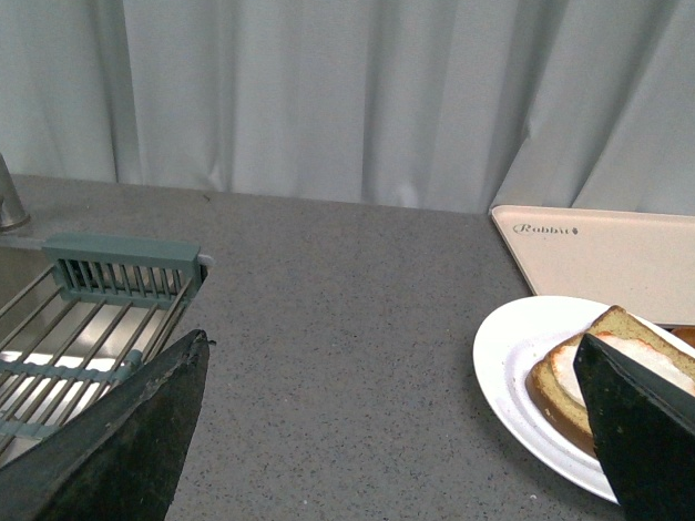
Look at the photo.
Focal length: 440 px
Which would the camera see as farther away: the spot at <275, 278> or the plate at <513, 358>?

spot at <275, 278>

So how far away from us is the green-grey rack at <91, 315> in this picture? Use metres. Leave out the unit.

0.511

Which sits further from the lens, the spot at <344, 193> or the spot at <400, 289>?

spot at <344, 193>

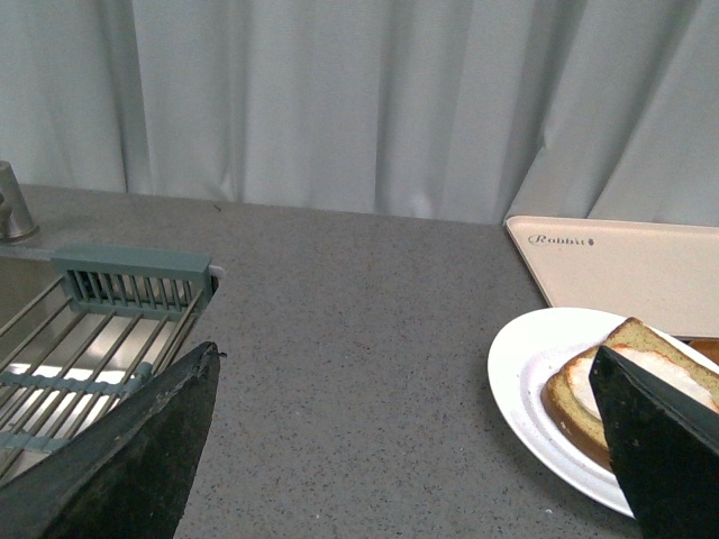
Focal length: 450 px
Which would the camera see as farther away: the plate at <529, 372> or the spot at <530, 466>?

plate at <529, 372>

So how far away from us is the spot at <444, 283> in this picture? Use metres. Leave out the unit.

0.560

Which sits further from the lens, the spot at <676, 127> or the spot at <374, 314>?

spot at <676, 127>

